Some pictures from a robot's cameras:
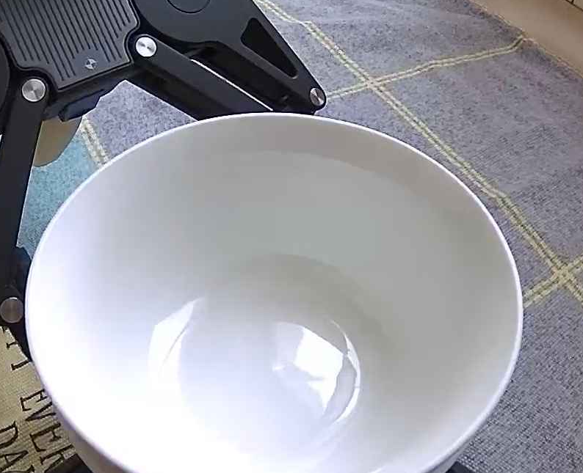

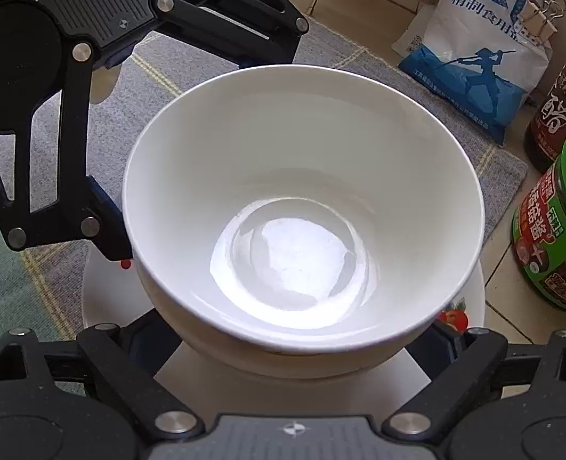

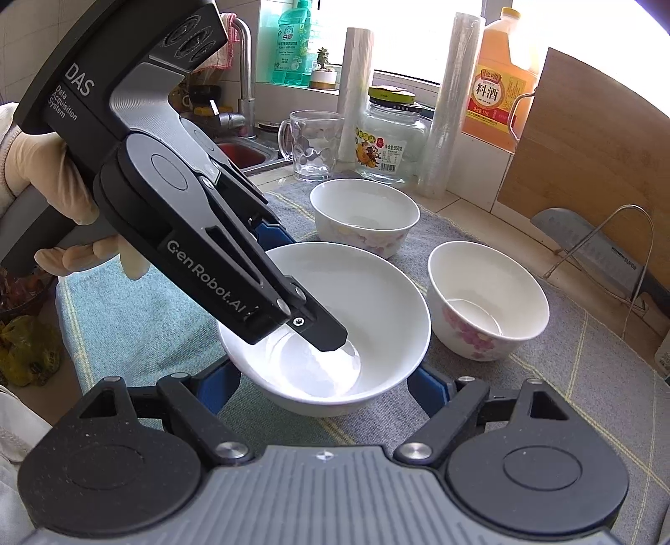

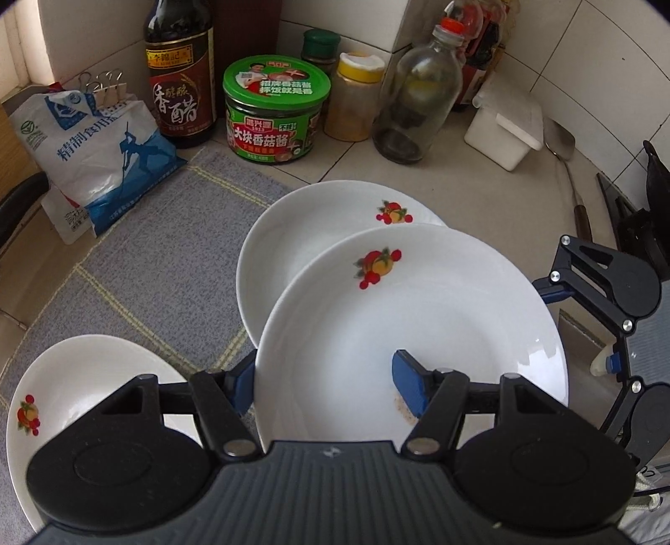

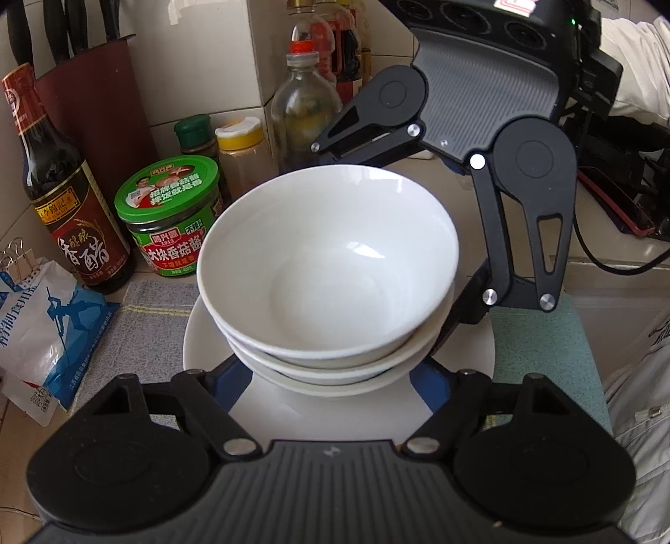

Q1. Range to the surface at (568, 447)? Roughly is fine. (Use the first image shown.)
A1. 17 cm

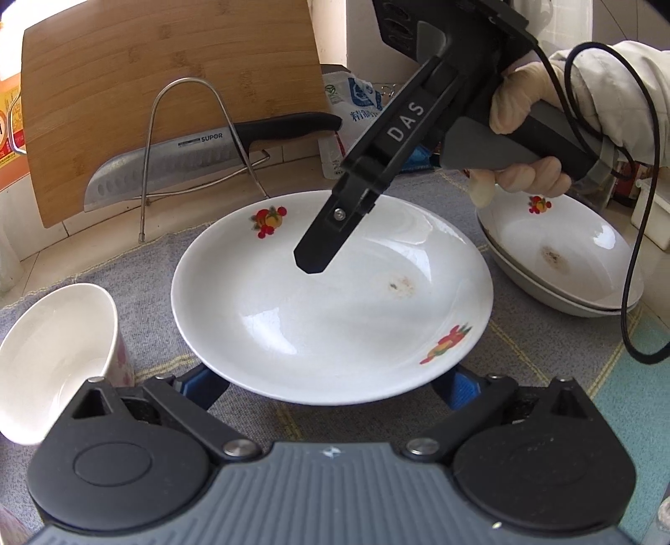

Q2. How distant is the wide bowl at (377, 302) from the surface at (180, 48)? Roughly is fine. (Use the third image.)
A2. 16 cm

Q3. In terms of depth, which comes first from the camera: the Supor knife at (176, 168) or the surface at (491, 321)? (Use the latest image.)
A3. the surface at (491, 321)

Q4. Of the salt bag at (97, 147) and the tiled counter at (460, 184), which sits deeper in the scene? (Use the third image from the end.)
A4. the tiled counter

